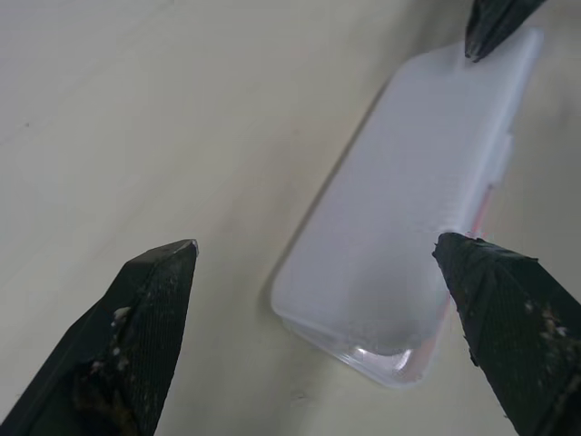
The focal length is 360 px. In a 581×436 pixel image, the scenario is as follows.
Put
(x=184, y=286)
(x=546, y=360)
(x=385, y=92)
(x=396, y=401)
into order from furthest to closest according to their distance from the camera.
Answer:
(x=385, y=92) > (x=396, y=401) > (x=184, y=286) > (x=546, y=360)

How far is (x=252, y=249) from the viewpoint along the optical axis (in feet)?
0.68

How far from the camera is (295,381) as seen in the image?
18.5cm

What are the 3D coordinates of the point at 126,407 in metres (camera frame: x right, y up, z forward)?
(-0.028, -0.033, 0.062)

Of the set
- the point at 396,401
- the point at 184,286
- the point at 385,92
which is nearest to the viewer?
the point at 184,286

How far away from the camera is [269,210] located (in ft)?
0.71

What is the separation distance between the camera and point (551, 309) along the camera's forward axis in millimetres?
63

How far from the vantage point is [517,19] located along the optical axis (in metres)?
0.16

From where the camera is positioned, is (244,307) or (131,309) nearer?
(131,309)

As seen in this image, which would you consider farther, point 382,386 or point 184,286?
point 382,386

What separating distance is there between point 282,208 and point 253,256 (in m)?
0.04

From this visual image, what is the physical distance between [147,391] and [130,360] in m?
0.01

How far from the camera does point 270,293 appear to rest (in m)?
0.20

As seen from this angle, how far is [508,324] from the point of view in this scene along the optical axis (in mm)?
71

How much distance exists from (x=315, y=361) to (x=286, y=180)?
10.8 centimetres

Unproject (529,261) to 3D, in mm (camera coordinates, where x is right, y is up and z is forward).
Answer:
(50, -9, 74)

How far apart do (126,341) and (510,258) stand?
7.7cm

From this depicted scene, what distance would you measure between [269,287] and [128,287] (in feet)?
0.43

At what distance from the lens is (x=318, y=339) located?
18.7 cm

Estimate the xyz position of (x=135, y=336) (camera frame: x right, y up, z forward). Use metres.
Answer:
(-0.028, -0.021, 0.064)

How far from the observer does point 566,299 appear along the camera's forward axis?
0.213ft

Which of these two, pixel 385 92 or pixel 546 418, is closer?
pixel 546 418

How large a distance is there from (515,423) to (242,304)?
0.471ft
